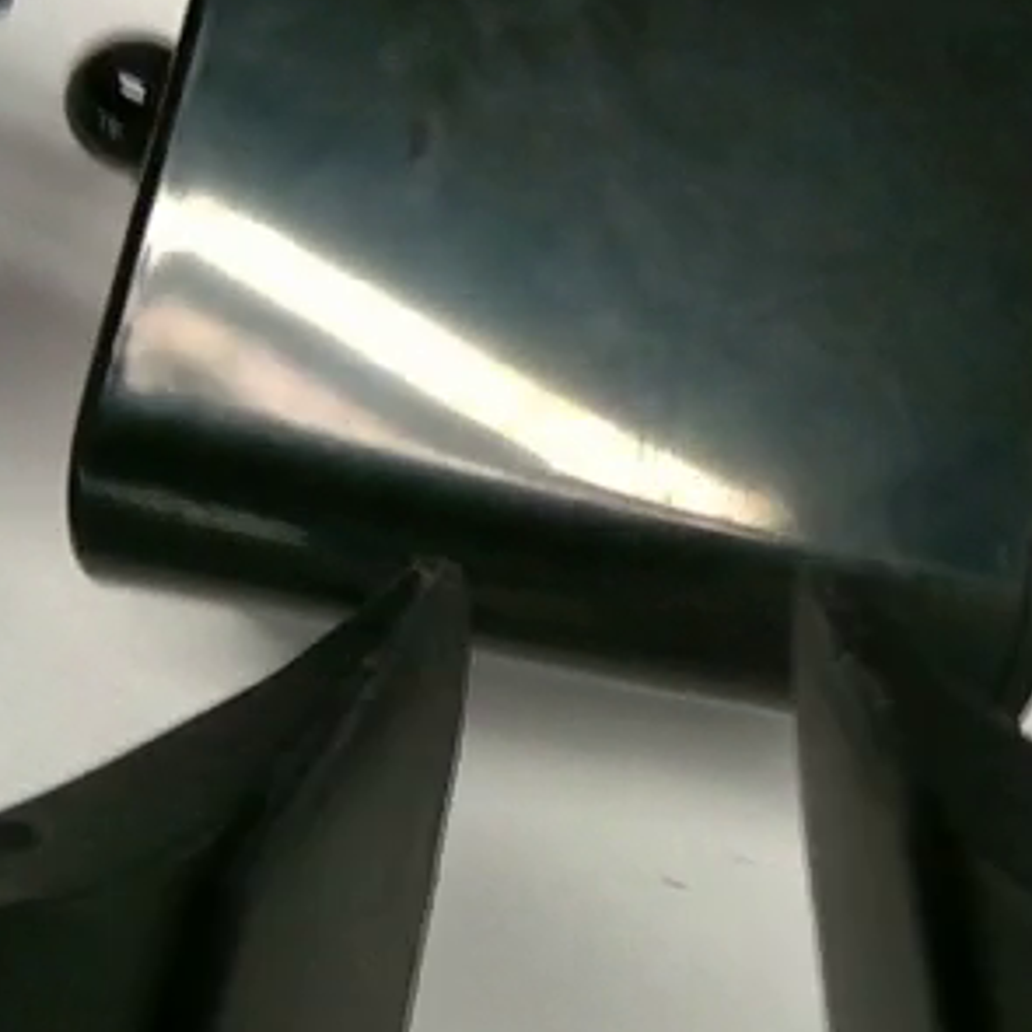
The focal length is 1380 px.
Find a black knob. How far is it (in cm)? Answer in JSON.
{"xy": [113, 89], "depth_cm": 28.1}
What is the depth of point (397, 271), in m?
0.257
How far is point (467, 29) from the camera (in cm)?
26.6
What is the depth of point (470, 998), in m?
0.415
